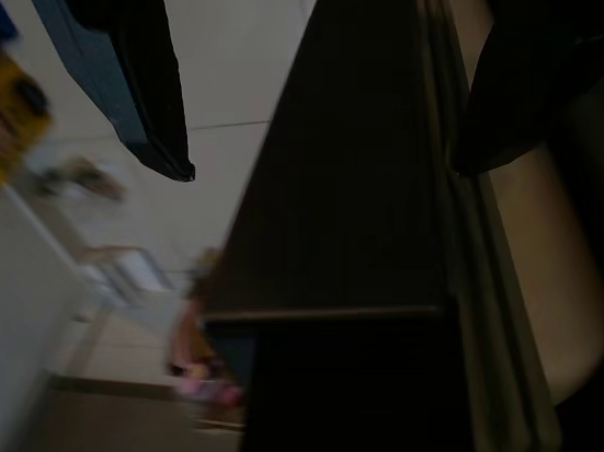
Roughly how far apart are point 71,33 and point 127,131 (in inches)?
0.79

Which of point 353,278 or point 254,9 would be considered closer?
point 353,278

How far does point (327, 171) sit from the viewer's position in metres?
0.093

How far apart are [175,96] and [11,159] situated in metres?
1.083

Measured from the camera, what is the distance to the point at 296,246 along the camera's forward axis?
8.0 centimetres

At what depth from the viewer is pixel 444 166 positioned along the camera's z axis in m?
0.100

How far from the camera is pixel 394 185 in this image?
0.288 feet

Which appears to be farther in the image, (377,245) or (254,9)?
(254,9)

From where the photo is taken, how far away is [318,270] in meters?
0.076

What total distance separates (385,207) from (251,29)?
896 millimetres

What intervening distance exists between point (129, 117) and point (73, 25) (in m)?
0.018

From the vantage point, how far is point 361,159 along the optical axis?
9.5 cm

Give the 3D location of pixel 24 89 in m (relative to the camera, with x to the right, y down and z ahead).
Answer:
(-0.651, -0.322, 0.987)

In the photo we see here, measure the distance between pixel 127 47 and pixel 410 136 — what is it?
0.061 m

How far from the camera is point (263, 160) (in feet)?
0.318

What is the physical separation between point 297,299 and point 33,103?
1177mm

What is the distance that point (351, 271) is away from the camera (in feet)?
0.244

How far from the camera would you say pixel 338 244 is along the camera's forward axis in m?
0.079

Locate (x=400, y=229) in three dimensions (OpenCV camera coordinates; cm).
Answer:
(1.8, 0.1, 7.9)

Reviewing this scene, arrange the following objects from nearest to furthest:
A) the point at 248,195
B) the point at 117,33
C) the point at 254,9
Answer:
1. the point at 117,33
2. the point at 248,195
3. the point at 254,9

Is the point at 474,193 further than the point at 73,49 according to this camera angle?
Yes

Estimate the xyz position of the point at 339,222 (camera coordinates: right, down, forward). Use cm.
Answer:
(0.7, -0.1, 8.2)

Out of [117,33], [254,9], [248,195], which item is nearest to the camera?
[117,33]
